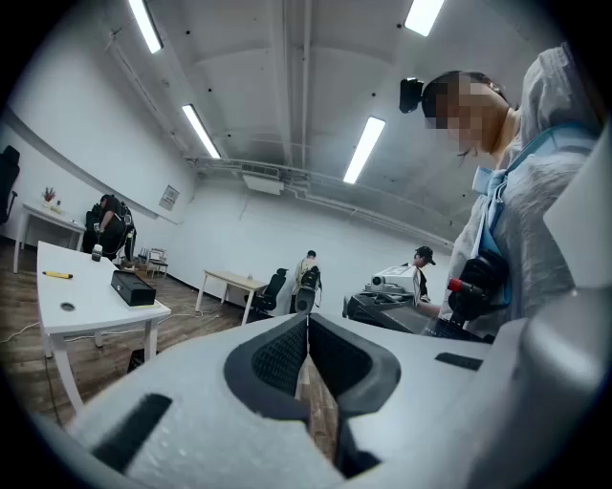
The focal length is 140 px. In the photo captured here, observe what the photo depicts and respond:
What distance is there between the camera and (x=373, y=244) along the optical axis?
3.375 metres

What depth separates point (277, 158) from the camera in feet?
9.716

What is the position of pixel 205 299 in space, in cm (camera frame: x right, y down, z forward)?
(-220.1, 121.5, 271.9)

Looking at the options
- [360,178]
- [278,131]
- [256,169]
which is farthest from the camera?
[360,178]

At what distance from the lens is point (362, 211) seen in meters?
3.012

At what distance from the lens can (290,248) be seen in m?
3.299

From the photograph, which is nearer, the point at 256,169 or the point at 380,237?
the point at 256,169

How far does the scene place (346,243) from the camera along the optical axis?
11.035 ft

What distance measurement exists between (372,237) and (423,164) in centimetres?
198.5

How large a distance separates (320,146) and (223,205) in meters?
2.807

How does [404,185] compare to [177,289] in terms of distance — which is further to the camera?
[404,185]

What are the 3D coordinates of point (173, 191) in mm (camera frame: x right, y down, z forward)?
(-3359, -1364, 2829)

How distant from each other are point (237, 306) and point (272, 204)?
255.8 cm

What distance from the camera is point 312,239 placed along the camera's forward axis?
11.021ft

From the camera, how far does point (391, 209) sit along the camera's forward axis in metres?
3.414

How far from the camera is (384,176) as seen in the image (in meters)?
2.859

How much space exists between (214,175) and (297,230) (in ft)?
10.168
